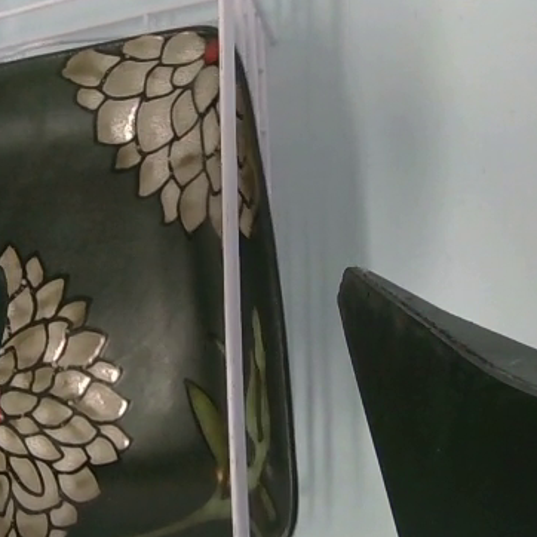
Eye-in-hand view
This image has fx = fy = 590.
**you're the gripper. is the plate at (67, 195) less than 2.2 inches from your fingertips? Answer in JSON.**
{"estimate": false}

